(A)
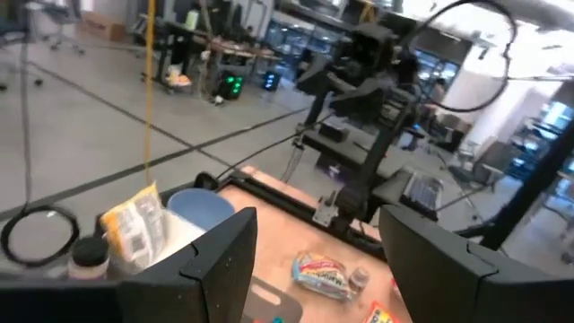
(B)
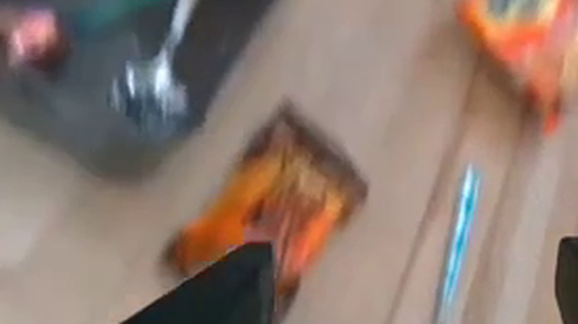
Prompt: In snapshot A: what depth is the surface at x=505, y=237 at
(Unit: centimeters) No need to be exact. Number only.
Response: 71

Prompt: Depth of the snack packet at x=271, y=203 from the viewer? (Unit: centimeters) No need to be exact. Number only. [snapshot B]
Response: 37

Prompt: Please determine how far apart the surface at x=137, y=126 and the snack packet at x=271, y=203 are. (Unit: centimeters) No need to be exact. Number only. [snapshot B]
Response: 10

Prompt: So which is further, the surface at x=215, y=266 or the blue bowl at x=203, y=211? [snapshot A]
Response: blue bowl at x=203, y=211

